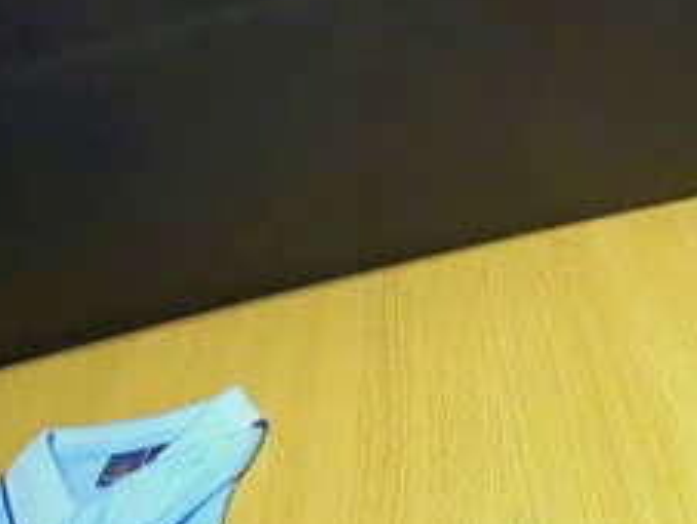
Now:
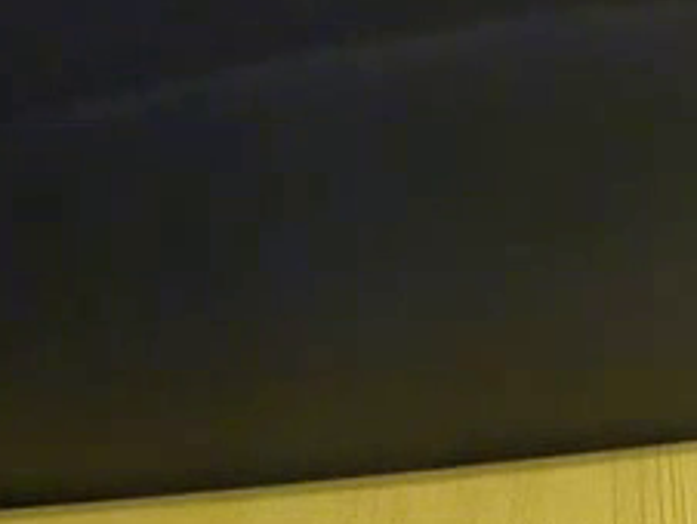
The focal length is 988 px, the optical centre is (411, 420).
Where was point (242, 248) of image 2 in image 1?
[120, 151]
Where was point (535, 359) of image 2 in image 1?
[300, 207]
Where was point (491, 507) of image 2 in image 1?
[287, 308]
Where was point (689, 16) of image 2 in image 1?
out of view
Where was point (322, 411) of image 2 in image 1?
[175, 255]
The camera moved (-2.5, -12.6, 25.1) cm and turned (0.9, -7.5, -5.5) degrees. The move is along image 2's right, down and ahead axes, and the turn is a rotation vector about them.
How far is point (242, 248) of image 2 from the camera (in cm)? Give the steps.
Same point in image 1: (120, 151)
Lens distortion: too large to triangulate
Depth ≈ 36.8 cm
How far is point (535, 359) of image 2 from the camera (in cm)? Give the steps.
Same point in image 1: (300, 207)
Lens distortion: too large to triangulate
Depth ≈ 39.9 cm
